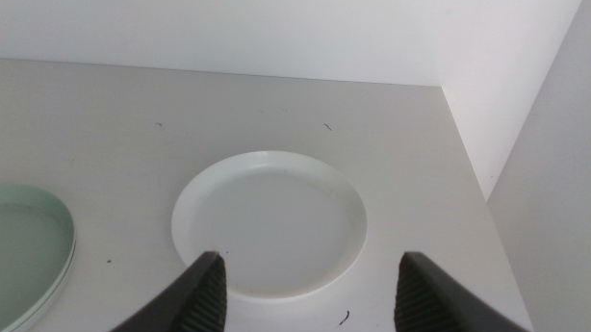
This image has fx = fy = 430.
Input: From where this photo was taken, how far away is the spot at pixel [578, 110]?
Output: It's about 22.1 inches away.
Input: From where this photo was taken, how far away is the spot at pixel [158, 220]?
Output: It's about 16.8 inches away.
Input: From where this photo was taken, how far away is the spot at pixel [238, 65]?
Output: It's about 25.3 inches away.
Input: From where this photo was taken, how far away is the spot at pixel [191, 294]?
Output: It's about 3.5 inches away.
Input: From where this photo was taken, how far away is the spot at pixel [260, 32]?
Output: It's about 23.8 inches away.
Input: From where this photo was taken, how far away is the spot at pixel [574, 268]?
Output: It's about 22.0 inches away.
